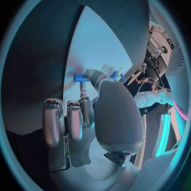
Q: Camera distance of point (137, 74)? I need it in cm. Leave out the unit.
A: 129.8
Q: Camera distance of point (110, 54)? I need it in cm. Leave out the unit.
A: 12.7
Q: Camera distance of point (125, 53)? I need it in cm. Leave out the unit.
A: 15.6
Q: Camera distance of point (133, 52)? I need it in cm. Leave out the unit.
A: 17.3
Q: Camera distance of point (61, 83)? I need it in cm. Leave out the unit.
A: 11.6
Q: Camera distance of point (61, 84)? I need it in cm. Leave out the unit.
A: 11.8
